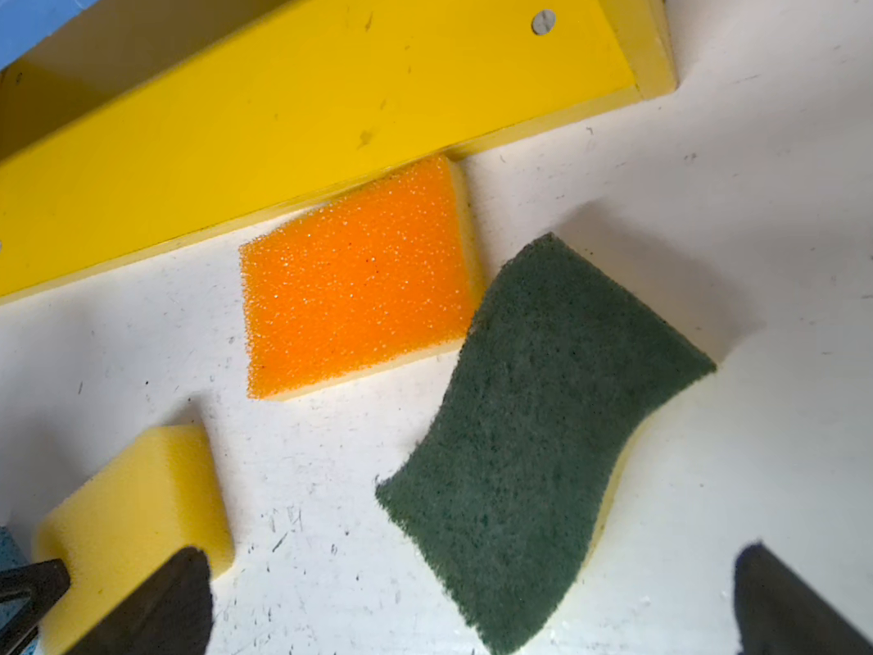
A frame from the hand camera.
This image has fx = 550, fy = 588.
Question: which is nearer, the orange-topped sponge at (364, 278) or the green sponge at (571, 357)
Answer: Closer: the green sponge

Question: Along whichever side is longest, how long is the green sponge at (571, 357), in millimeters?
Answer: Maybe 110 mm.

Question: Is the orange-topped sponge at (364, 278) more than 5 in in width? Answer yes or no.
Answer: no

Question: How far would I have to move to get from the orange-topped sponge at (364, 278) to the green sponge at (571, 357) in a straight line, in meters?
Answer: Just about 0.09 m.

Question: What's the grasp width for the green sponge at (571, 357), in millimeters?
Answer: Looks like 61 mm.

